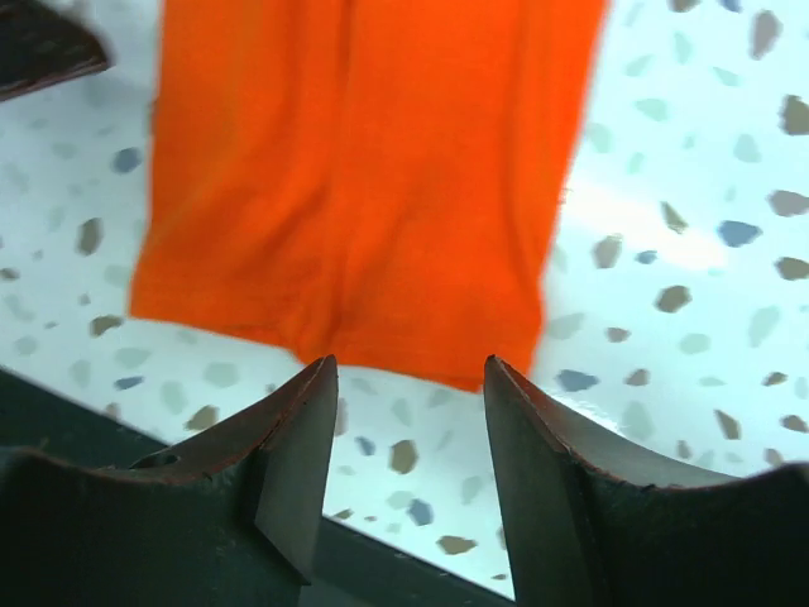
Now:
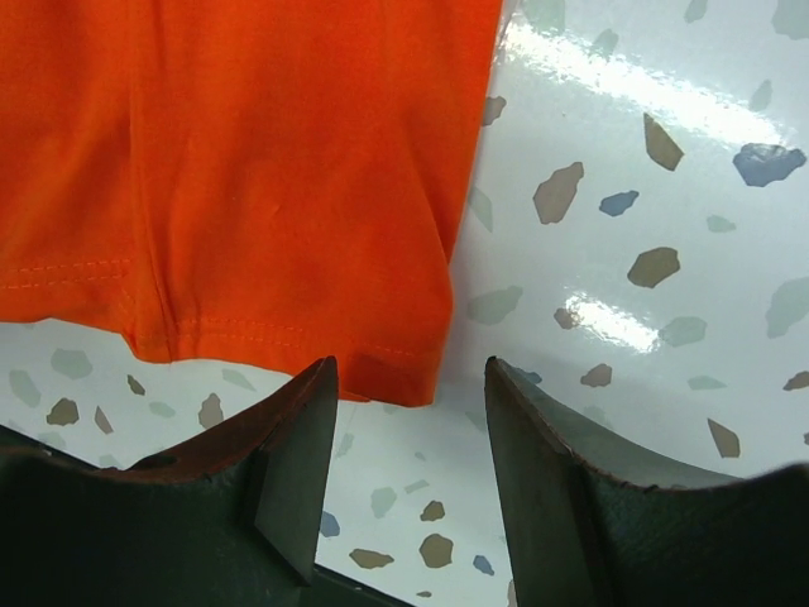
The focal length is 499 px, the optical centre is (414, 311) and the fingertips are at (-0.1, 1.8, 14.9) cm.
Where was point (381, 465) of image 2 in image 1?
[473, 455]
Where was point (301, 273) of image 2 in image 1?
[434, 299]
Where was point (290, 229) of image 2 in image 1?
[428, 269]
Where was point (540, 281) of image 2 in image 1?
[597, 308]
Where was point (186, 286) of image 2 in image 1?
[347, 307]
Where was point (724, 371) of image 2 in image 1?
[724, 372]
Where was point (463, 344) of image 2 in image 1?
[544, 353]
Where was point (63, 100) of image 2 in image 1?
[274, 176]
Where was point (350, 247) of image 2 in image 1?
[468, 281]
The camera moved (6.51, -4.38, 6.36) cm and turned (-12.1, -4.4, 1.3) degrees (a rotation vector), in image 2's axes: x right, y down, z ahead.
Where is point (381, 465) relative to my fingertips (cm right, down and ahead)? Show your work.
Same point in image 1: (473, 455)
Lens distortion: small
Without the rotation = (473, 455) rotated by (12.1, 4.4, -1.3) degrees = (512, 345)
Parallax in x = 512 - 381 = 131 px
Pixels from centre = 512 - 414 = 98 px
Depth = (focal length · move right - pixels from centre · move ahead) / parallax = (499 · 6.51 - 98 · 6.36) / 131 = (3248.49 - 623.28) / 131 = 2625.21 / 131 = 20.0 cm
Right of the camera = (x - centre x) · depth / focal length = (381 - 414) · 20.0 / 499 = -1.3 cm
Down from the camera = (y - centre y) · depth / focal length = (465 - 311) · 20.0 / 499 = 6.2 cm
Offset = (right, down, depth) - fingertips = (-1.3, 6.2, 20.0) - (-0.1, 1.8, 14.9) = (-1.2, 4.4, 5.1) cm
Between the fingers? no
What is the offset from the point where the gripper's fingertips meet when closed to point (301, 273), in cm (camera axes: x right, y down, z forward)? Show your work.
Same point in image 1: (434, 299)
Lens distortion: small
Without the rotation = (434, 299) rotated by (12.1, 4.4, -1.3) degrees = (472, 190)
Parallax in x = 472 - 301 = 171 px
Pixels from centre = 472 - 414 = 58 px
Depth = (focal length · move right - pixels from centre · move ahead) / parallax = (499 · 6.51 - 58 · 6.36) / 171 = (3248.49 - 368.88) / 171 = 2879.61 / 171 = 16.8 cm
Right of the camera = (x - centre x) · depth / focal length = (301 - 414) · 16.8 / 499 = -3.8 cm
Down from the camera = (y - centre y) · depth / focal length = (273 - 311) · 16.8 / 499 = -1.3 cm
Offset = (right, down, depth) - fingertips = (-3.8, -1.3, 16.8) - (-0.1, 1.8, 14.9) = (-3.7, -3.1, 1.9) cm
Between the fingers? no
